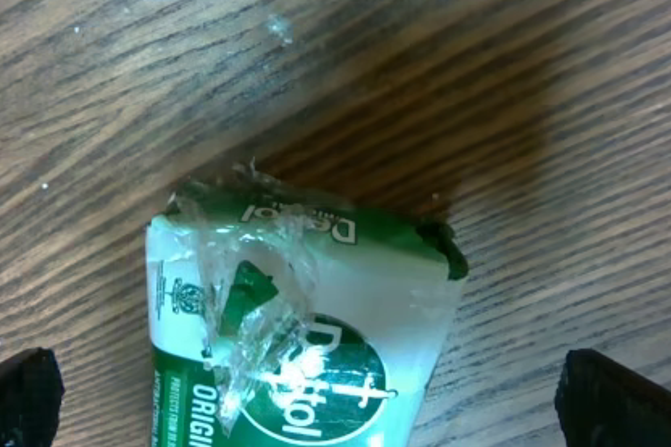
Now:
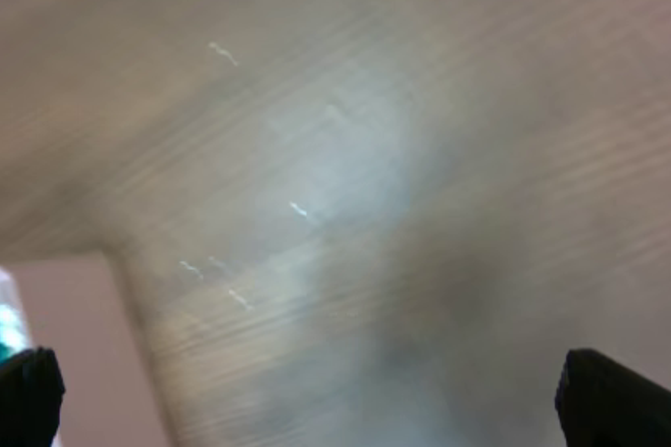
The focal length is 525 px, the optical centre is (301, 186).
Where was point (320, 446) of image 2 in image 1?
[65, 307]
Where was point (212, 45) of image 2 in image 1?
out of view
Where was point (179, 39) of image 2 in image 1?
out of view
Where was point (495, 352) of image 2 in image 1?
[510, 60]
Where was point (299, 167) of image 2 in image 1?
out of view
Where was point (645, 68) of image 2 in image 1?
out of view
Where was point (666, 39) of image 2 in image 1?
out of view
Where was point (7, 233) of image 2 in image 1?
out of view
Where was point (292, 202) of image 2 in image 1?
out of view
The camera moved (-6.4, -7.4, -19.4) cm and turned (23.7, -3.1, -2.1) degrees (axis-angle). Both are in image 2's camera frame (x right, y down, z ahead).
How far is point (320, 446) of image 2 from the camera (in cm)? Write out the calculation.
Match in image 1: (65, 307)
Lens distortion: small
Corrected for the turn = (65, 307) rotated by (-23.7, 3.1, 2.1) degrees = (45, 559)
Disparity in x = 45 - 320 = -275 px
Pixels from centre = 45 - 301 = -256 px
Depth = (focal length * move right - pixels from centre * move ahead) / disparity = (525 * (-6.4) - (-256) * (-19.4)) / (-275) = (-3360 - 4966.4) / (-275) = -8326.4 / (-275) = 30.3 cm
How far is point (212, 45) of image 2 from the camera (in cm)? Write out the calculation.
Match in image 1: out of view, so can't triangulate
Estimated depth ≈ 32.7 cm
